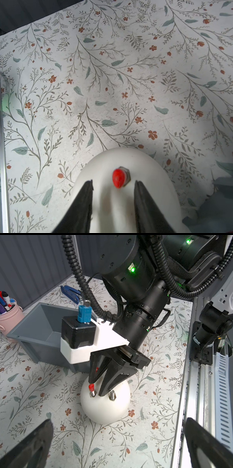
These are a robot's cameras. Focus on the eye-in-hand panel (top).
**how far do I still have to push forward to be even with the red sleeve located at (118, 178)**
8 mm

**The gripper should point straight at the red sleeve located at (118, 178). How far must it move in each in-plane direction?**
2 mm to the right, 1 mm up

